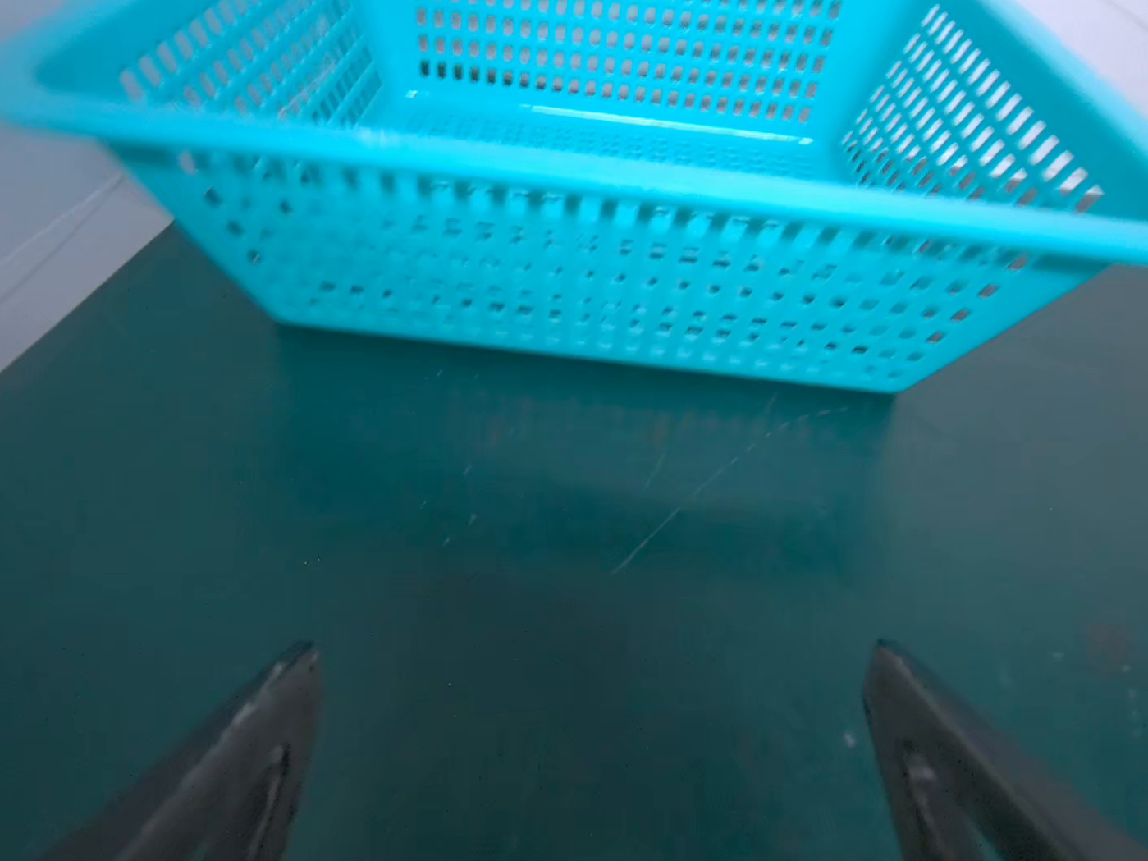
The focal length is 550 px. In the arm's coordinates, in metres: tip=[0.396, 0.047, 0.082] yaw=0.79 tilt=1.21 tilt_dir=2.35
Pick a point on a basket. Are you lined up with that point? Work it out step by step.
Basket: at (582, 273)
Spot straight below the gripper: (582, 768)
Error right in the image ≈ -0.001 m
Error up in the image ≈ 0.120 m
Image right, in the arm's axes = (cos(yaw), sin(yaw)) = (cos(0.79), sin(0.79)) = (0.704, 0.710)
Image up, in the arm's axes = (-sin(yaw), cos(yaw)) = (-0.710, 0.704)
Move = error right * image right + error up * image up = -0.001 * (0.704, 0.710) + 0.120 * (-0.710, 0.704) = (-0.086, 0.084) m
Target = tip + move = (0.396, 0.047) + (-0.086, 0.084) = (0.310, 0.131) m
Length of the move = sqrt((-0.086)^2 + 0.084^2) = 0.120 m
Lined up (within 0.02 m)? 0.120 >= 0.02, so no
